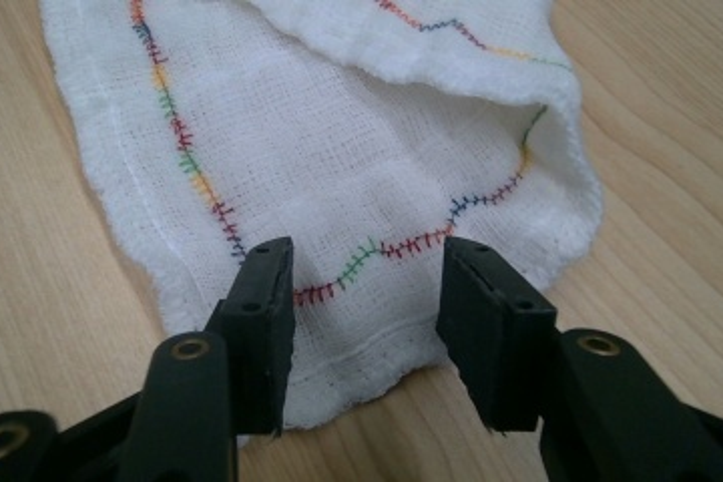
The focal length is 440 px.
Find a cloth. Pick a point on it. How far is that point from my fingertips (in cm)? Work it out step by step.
Where the fingertips would meet: at (367, 266), depth ≈ 11.2 cm
Cloth: at (356, 125), depth ≈ 13.2 cm
Forward = object depth − fingertip depth = 13.2 − 11.2 = 2.0 cm
Right of the fingertips ≈ -0.2 cm
Down from the fingertips ≈ -4.1 cm
Distance = √(forward² + right² + down²) = √(2.0² + (-0.2)² + (-4.1)²) = 4.6 cm
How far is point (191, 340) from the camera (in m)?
0.066
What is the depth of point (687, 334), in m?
0.118
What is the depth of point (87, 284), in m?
0.112
